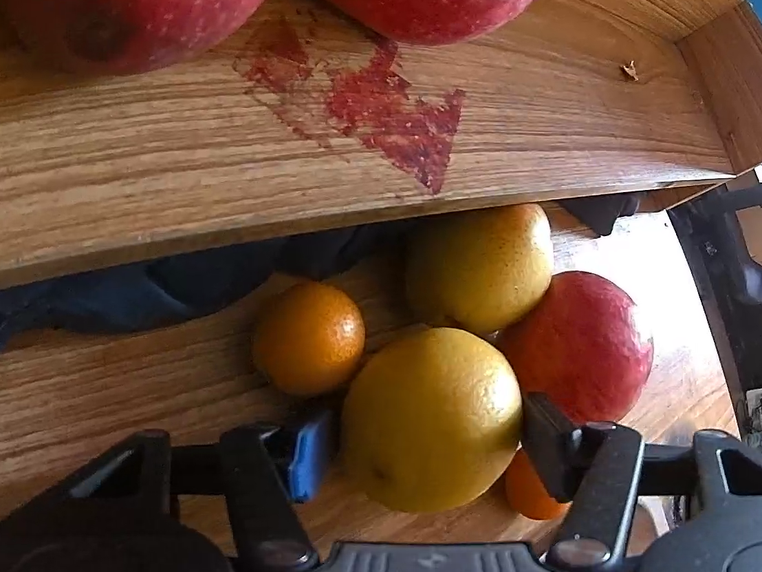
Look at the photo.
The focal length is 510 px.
Q1. Does a 6.5 cm opening suffice to grasp the large yellow fruit at pixel (430, 420) across its width?
A1. Yes.

Q2. What's the as-the-crow-flies distance from the large yellow fruit at pixel (430, 420) to the red stain at pixel (368, 106)?
A2. Approximately 8.0 cm.

